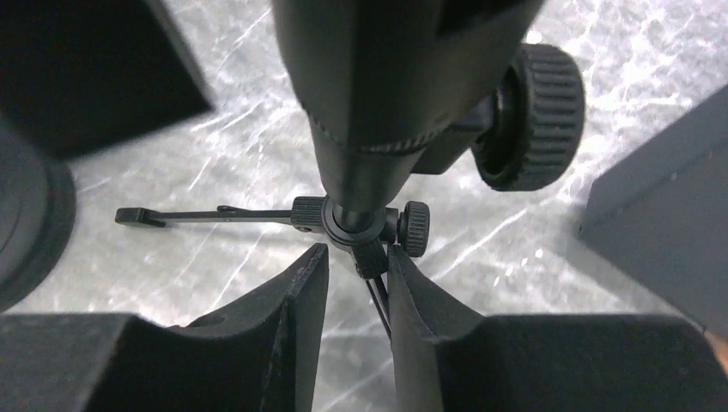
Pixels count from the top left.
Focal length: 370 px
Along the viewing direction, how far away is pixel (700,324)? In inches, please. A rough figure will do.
7
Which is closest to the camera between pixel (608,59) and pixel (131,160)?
pixel (131,160)
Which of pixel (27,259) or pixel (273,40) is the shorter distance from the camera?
pixel (27,259)
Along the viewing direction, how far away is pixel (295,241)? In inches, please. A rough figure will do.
8
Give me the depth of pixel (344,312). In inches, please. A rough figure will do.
7
